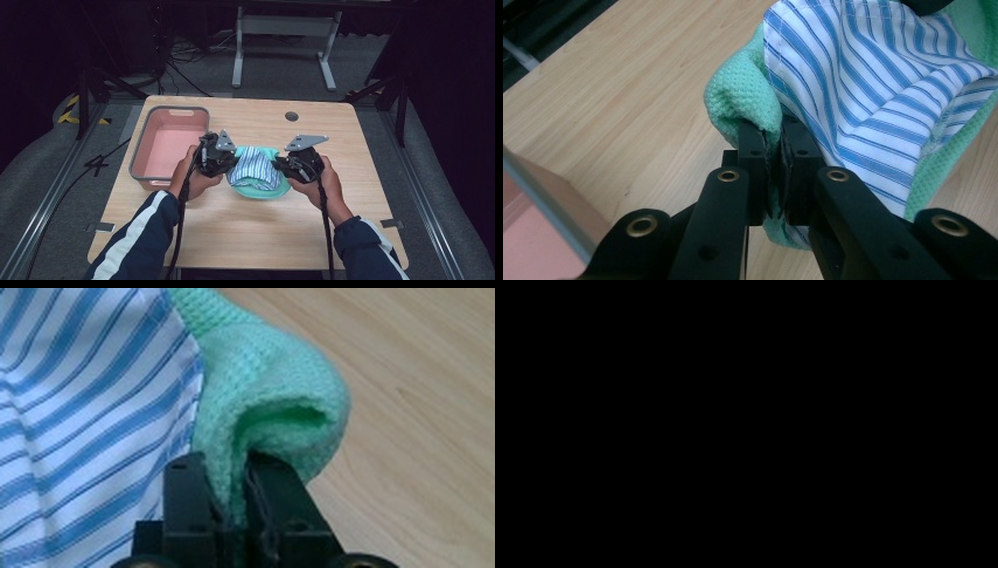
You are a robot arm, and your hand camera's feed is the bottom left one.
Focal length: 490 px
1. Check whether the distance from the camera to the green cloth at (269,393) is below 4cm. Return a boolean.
false
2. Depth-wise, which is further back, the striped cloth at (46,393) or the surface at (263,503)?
striped cloth at (46,393)
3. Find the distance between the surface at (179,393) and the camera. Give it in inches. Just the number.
4.5
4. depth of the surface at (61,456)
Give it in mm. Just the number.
110
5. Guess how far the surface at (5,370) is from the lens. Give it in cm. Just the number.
11.5
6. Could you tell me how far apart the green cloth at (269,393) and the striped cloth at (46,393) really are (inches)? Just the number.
2.3
